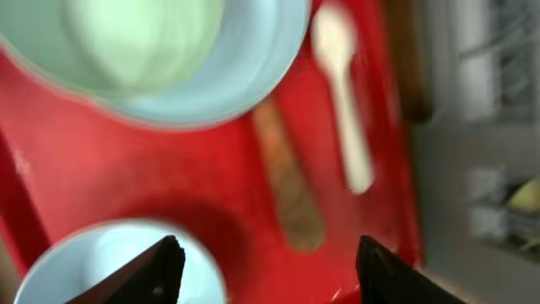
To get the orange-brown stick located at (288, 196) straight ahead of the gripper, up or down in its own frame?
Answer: Down
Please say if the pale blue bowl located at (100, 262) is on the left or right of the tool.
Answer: Left
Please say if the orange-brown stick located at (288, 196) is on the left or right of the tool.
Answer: Right
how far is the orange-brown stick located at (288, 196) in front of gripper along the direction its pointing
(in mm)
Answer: About 107 millimeters
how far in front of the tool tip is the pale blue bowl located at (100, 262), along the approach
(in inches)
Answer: About 2.9 inches
